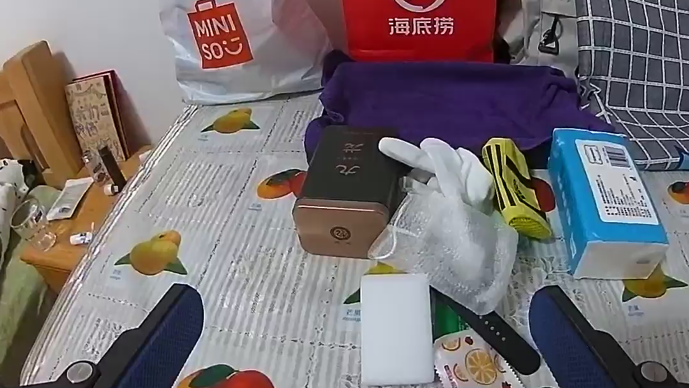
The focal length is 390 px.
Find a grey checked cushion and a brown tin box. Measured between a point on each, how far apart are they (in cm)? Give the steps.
Grey checked cushion: pixel (644, 52), depth ~ 46.4 cm
Brown tin box: pixel (348, 193), depth ~ 32.6 cm
Gap in the image plane ~ 48.1 cm
Depth gap = 46.4 - 32.6 = 13.8 cm
Total distance = sqrt(gap in the image plane**2 + depth gap**2) = sqrt(48.1**2 + 13.8**2) = 50.0 cm
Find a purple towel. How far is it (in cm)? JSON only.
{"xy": [456, 106], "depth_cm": 52.8}
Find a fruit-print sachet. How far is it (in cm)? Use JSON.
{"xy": [478, 368], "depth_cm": 24.7}
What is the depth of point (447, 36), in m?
0.551
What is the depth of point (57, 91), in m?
0.710
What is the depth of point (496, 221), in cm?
31.8
